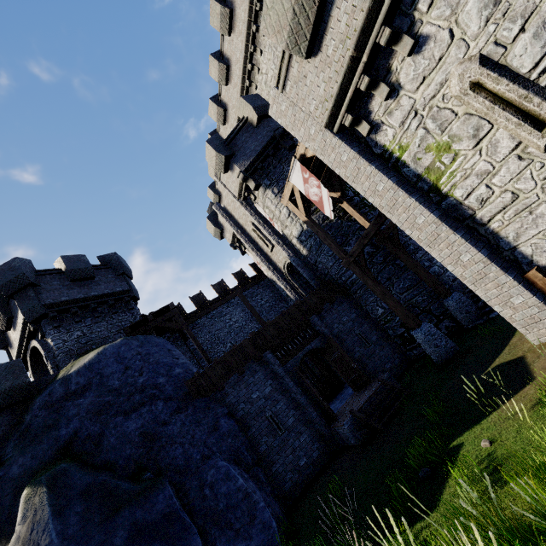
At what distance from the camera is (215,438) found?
31.6ft

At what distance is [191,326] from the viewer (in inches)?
770

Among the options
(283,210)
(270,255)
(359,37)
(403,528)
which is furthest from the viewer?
(270,255)

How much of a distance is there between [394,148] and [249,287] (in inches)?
630

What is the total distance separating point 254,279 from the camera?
2391 cm

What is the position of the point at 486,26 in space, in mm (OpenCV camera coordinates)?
(4217, -4856, 5387)

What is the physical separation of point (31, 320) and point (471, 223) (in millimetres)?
19198

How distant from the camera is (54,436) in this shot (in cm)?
952

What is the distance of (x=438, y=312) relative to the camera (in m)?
13.0

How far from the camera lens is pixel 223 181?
62.6 ft

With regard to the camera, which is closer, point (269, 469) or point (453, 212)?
point (453, 212)

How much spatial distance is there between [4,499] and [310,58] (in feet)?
52.0

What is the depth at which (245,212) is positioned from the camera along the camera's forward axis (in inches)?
731

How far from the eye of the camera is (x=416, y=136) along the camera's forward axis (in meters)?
7.21

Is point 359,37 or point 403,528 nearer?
point 403,528

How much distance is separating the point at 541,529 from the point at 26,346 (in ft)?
68.2

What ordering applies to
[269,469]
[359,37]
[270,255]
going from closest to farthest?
[359,37], [269,469], [270,255]

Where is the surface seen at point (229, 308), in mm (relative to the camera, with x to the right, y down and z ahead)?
(-3297, 2709, 20891)

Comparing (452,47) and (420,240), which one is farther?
(420,240)

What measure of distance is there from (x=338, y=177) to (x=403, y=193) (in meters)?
6.59

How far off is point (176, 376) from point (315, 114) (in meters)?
11.2

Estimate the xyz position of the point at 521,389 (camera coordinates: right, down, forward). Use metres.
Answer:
(5.32, 2.49, 5.84)

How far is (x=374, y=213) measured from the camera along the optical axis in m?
14.8
